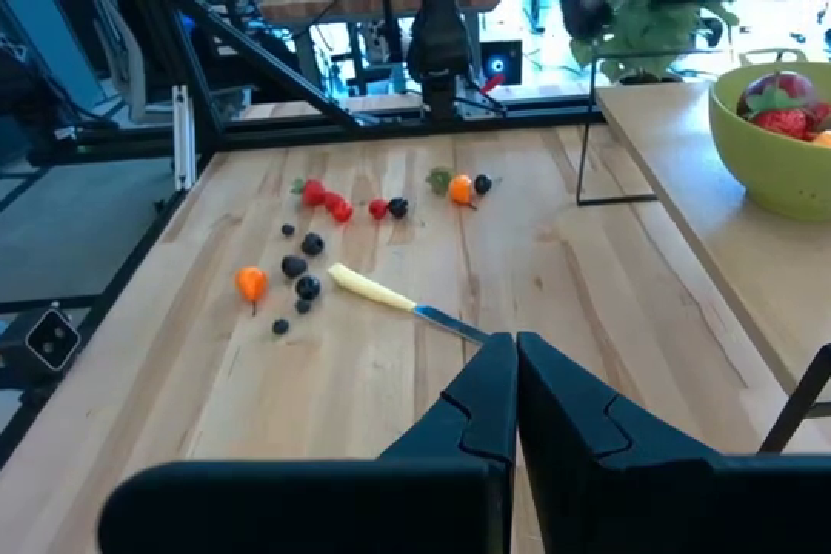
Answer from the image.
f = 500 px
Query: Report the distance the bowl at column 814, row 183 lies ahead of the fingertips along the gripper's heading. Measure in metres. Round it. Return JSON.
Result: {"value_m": 0.19}
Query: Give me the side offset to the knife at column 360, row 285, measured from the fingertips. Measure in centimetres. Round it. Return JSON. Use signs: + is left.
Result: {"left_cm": 13}
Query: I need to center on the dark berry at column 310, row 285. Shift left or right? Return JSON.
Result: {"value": "left"}
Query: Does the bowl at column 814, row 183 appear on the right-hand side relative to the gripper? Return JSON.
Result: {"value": true}
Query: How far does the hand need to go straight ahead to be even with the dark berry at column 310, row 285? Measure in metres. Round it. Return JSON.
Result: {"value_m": 0.37}
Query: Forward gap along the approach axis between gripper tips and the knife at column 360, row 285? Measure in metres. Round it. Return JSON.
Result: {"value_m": 0.38}
